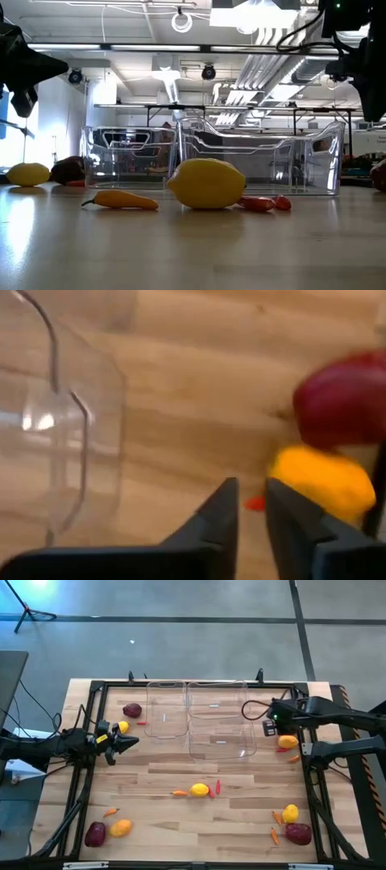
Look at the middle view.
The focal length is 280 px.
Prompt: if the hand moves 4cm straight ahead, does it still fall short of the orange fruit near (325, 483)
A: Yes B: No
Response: A

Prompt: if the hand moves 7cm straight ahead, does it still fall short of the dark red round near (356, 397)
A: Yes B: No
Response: A

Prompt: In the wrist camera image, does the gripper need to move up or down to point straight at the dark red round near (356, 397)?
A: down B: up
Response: B

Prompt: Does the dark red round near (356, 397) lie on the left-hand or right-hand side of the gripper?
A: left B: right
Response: B

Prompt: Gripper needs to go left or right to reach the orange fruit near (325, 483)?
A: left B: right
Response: B

